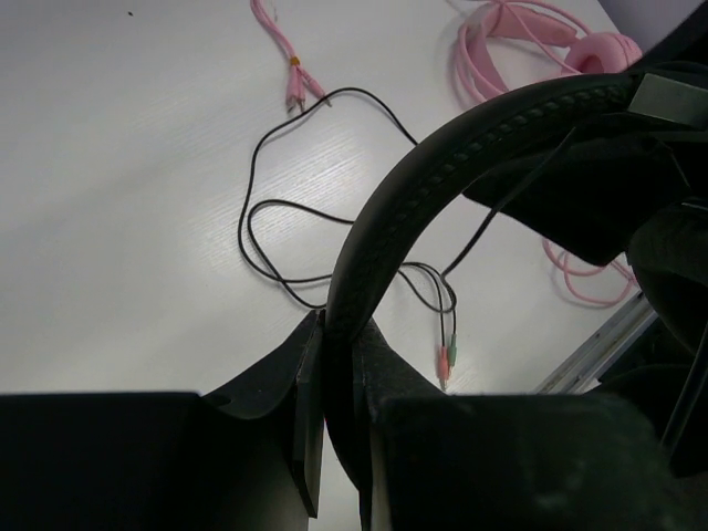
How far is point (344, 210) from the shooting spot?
18.04 inches

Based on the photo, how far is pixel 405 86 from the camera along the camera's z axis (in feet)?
1.665

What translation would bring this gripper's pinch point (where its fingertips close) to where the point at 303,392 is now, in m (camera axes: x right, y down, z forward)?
(-0.004, 0.006, -0.070)

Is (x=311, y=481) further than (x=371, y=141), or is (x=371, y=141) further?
(x=371, y=141)

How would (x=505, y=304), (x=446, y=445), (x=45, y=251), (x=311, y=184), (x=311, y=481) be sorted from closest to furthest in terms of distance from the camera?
(x=446, y=445) < (x=311, y=481) < (x=45, y=251) < (x=311, y=184) < (x=505, y=304)

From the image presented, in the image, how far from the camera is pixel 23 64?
399 millimetres

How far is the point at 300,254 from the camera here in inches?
17.18

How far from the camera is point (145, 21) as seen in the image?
1.437 ft

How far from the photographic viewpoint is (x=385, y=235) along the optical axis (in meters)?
0.104

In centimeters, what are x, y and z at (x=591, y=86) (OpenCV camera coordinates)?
(5.4, -4.3, 9.9)

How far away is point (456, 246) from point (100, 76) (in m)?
0.401

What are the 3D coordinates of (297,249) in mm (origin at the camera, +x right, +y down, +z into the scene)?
(-61, -22, 437)

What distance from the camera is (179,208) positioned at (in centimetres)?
41.3

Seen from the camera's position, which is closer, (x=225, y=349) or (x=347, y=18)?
(x=225, y=349)

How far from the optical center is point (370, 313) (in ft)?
0.366

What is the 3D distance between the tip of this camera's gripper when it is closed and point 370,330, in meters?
0.032

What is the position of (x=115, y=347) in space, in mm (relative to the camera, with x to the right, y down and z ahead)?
(-212, 67, 377)

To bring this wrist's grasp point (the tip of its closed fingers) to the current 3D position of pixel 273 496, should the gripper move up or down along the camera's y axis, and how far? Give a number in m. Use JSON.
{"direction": "down", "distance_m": 0.017}

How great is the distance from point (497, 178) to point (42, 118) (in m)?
0.416

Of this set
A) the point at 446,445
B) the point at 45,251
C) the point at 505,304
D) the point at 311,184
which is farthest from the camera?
the point at 505,304

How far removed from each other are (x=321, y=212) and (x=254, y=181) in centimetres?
7.4

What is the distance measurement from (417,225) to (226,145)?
0.382 m

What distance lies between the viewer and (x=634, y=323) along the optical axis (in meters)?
0.525

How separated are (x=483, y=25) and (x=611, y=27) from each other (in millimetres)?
253

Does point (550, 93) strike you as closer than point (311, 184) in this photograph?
Yes

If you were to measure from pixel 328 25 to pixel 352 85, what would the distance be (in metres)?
0.078

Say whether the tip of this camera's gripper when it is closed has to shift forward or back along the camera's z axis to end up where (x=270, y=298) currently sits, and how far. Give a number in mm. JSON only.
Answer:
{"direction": "forward", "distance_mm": 271}
